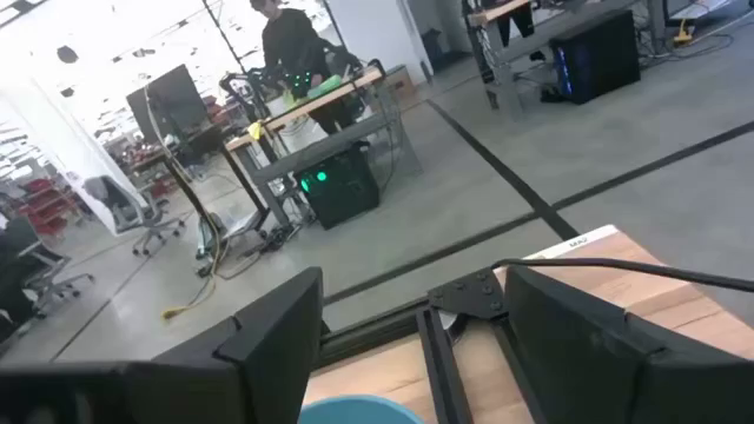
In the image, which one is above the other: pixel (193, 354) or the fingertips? In the image, the fingertips are above pixel (193, 354).
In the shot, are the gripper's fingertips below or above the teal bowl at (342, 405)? The gripper's fingertips appear above the teal bowl at (342, 405) in the shot.
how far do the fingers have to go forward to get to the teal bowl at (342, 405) Estimated 0.071 meters.
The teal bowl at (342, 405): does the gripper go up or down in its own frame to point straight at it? It's down in the gripper's frame.
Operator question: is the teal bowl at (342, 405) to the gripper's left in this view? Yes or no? yes
